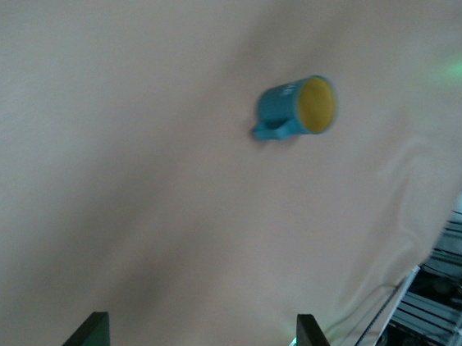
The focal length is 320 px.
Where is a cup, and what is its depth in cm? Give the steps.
Pixel: (308, 111)
Endpoints: (257, 114), (335, 101)
Apparent size = sqrt((335 - 257)^2 + (114 - 101)^2) = 79 px
Actual size: about 11.4 cm
Depth = focal length * actual size / apparent size = 320 * 11.4 / 79 = 46.2 cm
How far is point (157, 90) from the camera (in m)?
0.421
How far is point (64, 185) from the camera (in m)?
0.380
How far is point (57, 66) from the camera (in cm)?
36.1
